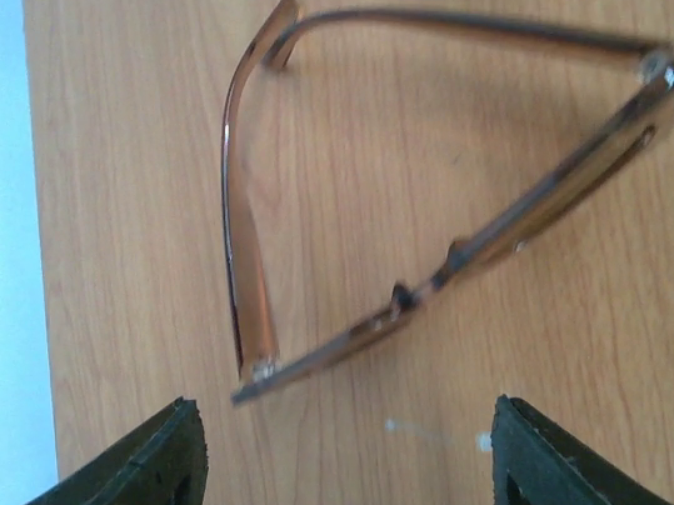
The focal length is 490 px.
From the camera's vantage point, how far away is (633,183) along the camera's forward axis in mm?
125

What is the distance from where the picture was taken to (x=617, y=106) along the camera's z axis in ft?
0.417

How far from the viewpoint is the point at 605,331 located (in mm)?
129

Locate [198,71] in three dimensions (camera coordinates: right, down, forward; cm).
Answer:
(-6.4, -8.3, 22.6)

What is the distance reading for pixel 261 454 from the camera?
20.5 cm

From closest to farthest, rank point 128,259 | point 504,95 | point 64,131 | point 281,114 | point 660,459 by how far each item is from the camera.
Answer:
point 660,459 → point 504,95 → point 281,114 → point 128,259 → point 64,131

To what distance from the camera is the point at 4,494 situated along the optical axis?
32.0 cm

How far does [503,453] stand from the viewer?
0.294ft

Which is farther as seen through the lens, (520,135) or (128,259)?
(128,259)

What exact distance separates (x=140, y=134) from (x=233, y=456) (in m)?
0.165

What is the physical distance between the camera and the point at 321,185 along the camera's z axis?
184mm

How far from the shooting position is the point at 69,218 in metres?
0.297

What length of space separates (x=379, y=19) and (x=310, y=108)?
1.58 inches

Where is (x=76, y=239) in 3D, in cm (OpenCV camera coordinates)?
(-15.6, -0.8, 29.2)

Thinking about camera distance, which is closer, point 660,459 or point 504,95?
point 660,459

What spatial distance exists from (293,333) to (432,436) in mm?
66

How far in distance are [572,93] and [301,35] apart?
104 mm

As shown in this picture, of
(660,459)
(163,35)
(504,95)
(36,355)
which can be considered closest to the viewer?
(660,459)

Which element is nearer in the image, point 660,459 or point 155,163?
point 660,459

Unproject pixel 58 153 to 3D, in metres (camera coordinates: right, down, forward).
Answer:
(-0.174, -0.062, 0.304)

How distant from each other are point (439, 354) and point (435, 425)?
2.3 cm

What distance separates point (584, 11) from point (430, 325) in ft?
0.330

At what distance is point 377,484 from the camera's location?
0.564 feet
